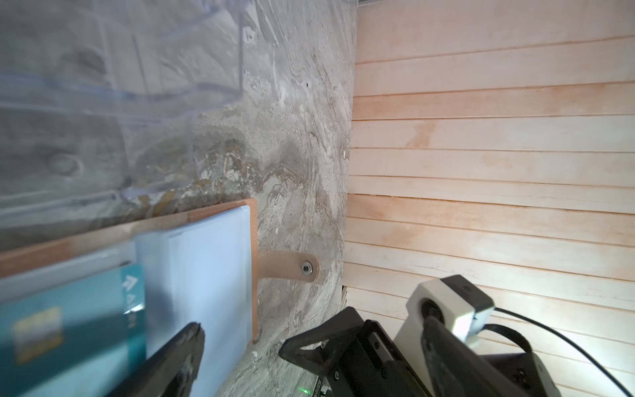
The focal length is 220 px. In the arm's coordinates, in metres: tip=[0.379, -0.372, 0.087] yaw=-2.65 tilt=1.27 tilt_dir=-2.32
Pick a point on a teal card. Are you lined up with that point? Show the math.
Teal card: at (79, 309)
Going straight down, the gripper lands at: (198, 302)
Gap right in the image: about -0.045 m
Gap up in the image: about 0.024 m (measured parallel to the ground, though from here the point appears below the landing spot)
Image right, in the arm's axes = (cos(yaw), sin(yaw)) = (cos(-2.65), sin(-2.65)) = (-0.882, -0.472)
Image up, in the arm's axes = (-sin(yaw), cos(yaw)) = (0.472, -0.882)
Move = gap right * image right + gap up * image up = -0.045 * (-0.882, -0.472) + 0.024 * (0.472, -0.882) = (0.051, 0.000) m
Target = tip + move = (0.379, -0.372) + (0.051, 0.000) = (0.430, -0.372) m
Length of the move = sqrt(0.051^2 + 0.000^2) = 0.051 m
Lined up (within 0.02 m)? 0.051 >= 0.02, so no
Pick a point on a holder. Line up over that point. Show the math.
Holder: at (213, 260)
Going straight down, the gripper lands at: (198, 302)
Gap right in the image: about 0.010 m
Gap up in the image: about 0.017 m
Image right, in the arm's axes = (cos(yaw), sin(yaw)) = (cos(-2.65), sin(-2.65)) = (-0.882, -0.472)
Image up, in the arm's axes = (-sin(yaw), cos(yaw)) = (0.472, -0.882)
Move = gap right * image right + gap up * image up = 0.010 * (-0.882, -0.472) + 0.017 * (0.472, -0.882) = (-0.001, -0.020) m
Target = tip + move = (0.379, -0.372) + (-0.001, -0.020) = (0.378, -0.392) m
Length of the move = sqrt((-0.001)^2 + (-0.020)^2) = 0.02002 m
Lined up before moving (within 0.02 m)? 0.02002 >= 0.02, so no
